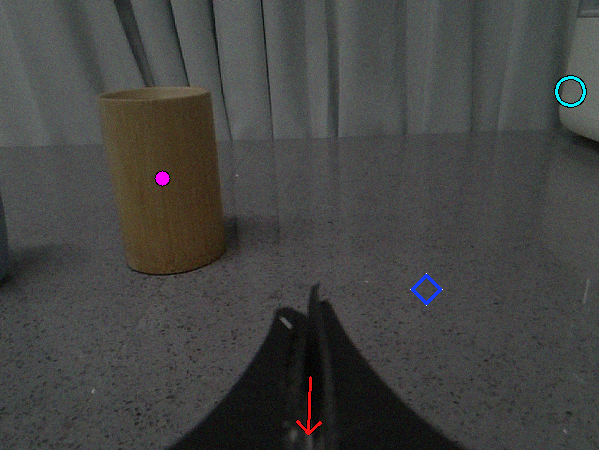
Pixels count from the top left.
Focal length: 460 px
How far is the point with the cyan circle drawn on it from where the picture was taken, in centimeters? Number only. 61.7
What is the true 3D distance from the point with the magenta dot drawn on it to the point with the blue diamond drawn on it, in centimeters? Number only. 19.7
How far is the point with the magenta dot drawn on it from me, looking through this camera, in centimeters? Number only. 32.3
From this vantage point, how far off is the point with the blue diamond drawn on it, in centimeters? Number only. 31.4
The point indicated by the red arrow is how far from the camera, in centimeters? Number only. 11.8
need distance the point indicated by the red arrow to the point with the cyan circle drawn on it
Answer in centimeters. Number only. 65.3
